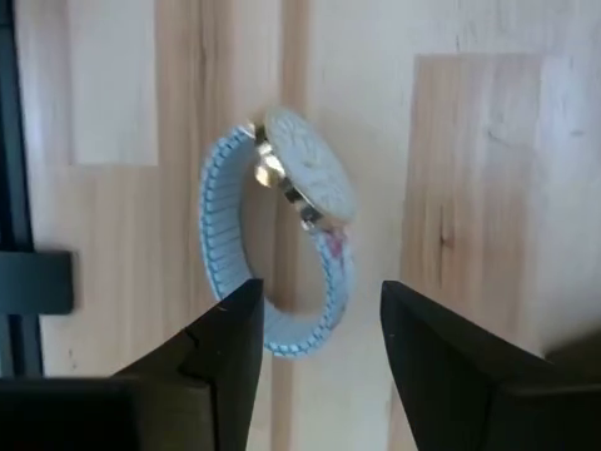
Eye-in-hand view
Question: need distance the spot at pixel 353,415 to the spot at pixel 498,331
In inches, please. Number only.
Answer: 2.4

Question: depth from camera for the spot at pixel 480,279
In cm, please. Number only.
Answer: 13.7

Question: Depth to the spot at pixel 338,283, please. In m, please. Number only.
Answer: 0.115

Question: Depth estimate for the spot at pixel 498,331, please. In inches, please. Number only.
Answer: 5.5

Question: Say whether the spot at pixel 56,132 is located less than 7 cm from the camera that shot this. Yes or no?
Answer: no

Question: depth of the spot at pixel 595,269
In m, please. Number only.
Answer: 0.132

